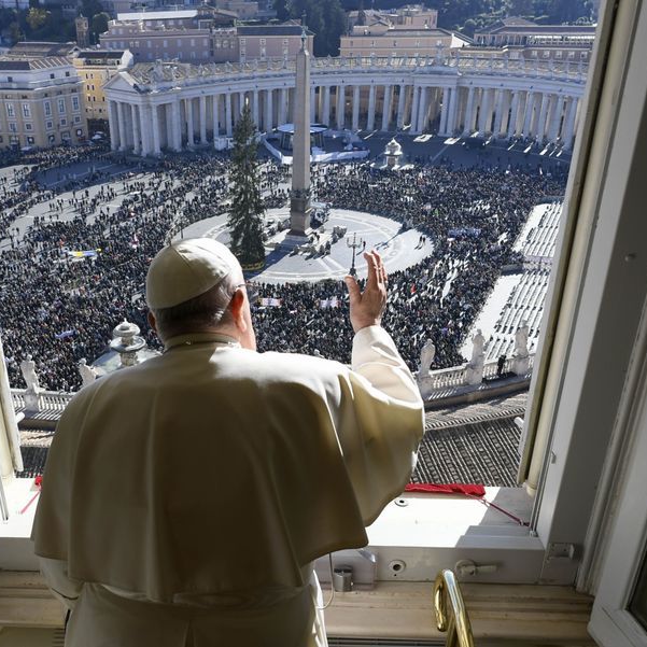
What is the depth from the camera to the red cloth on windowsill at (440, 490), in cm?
151.0
